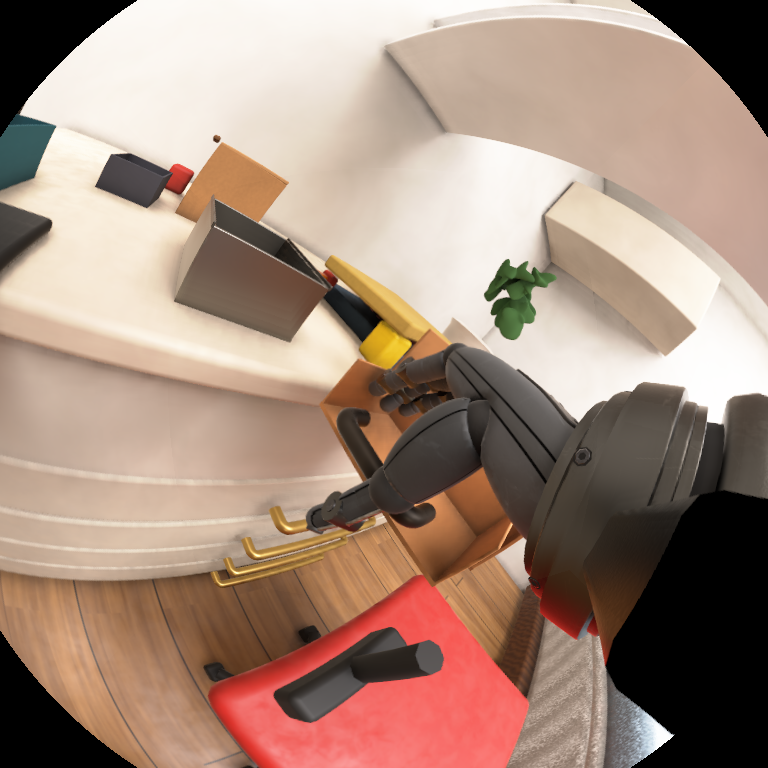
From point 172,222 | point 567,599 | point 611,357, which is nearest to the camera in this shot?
point 567,599

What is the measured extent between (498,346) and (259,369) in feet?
7.025

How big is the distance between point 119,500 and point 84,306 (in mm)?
236

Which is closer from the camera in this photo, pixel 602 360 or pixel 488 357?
pixel 488 357

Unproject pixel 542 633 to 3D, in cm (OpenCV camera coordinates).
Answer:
(86.2, 135.7, 87.0)

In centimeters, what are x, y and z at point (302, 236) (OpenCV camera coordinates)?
(-28.7, -52.0, 84.6)

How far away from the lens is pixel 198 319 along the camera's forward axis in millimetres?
156

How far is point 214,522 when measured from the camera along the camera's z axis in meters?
0.327

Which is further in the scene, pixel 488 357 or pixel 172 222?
pixel 172 222

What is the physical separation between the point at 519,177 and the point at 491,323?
1.174 metres

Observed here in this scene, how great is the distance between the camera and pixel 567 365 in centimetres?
170.9

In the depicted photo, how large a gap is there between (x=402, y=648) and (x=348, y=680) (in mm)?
76

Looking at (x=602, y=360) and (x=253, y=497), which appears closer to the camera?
(x=253, y=497)

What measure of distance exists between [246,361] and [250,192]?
0.321 metres

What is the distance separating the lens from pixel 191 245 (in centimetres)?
16.9

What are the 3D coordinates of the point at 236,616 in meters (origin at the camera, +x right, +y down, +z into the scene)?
(-0.417, 0.657, 0.498)

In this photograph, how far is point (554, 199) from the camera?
4.323 ft

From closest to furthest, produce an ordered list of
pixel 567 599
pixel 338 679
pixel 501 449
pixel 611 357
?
pixel 567 599
pixel 501 449
pixel 338 679
pixel 611 357

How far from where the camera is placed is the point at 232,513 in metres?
0.331

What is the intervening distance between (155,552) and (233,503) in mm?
230

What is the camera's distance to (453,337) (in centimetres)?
88.4

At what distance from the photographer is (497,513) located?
0.170 m

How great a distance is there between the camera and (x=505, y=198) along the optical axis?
3.771 ft
